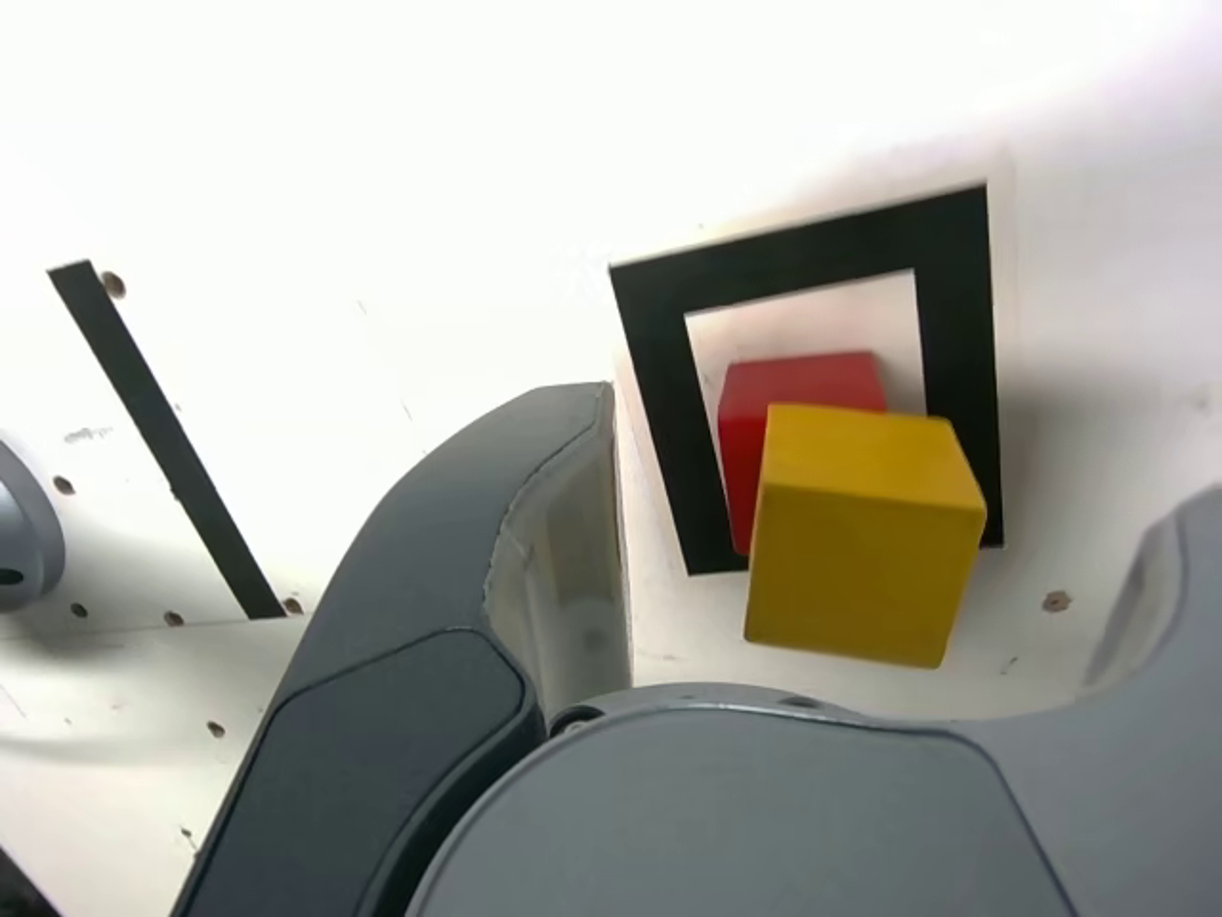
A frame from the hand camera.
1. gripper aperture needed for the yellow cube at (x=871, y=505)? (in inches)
~1.6 inches.
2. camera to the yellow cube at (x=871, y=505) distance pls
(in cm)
~14.1 centimeters.
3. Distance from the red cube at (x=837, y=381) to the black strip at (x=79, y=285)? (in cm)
~24.9 centimeters.
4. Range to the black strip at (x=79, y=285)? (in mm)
~251 millimeters.
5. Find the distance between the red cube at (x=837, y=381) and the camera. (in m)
~0.190 meters.
